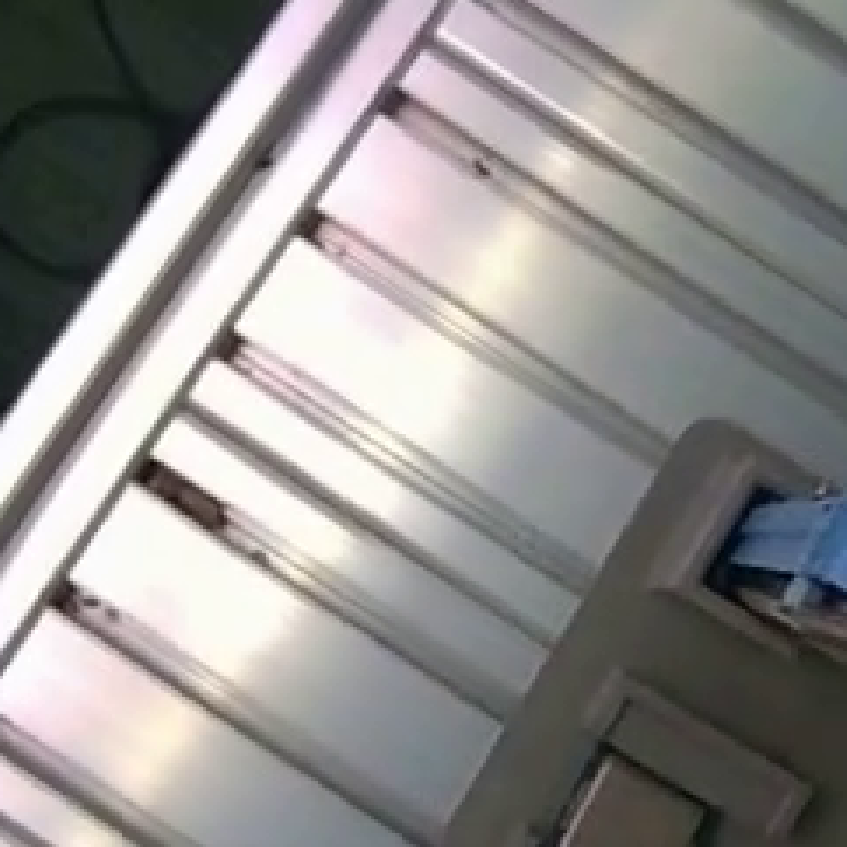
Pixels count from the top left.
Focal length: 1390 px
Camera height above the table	373 mm
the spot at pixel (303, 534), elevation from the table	0 mm
